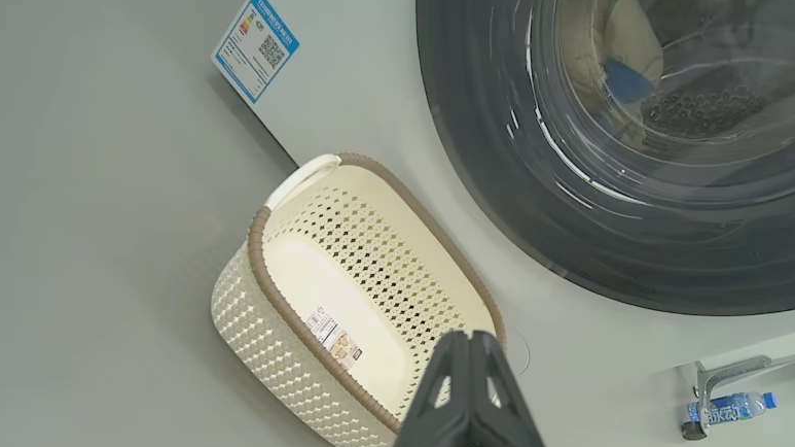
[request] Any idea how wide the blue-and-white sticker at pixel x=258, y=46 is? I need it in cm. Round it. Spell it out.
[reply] seven centimetres
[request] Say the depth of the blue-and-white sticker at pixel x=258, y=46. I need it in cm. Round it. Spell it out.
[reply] fifty-four centimetres
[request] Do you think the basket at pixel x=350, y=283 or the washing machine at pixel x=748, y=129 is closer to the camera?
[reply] the washing machine
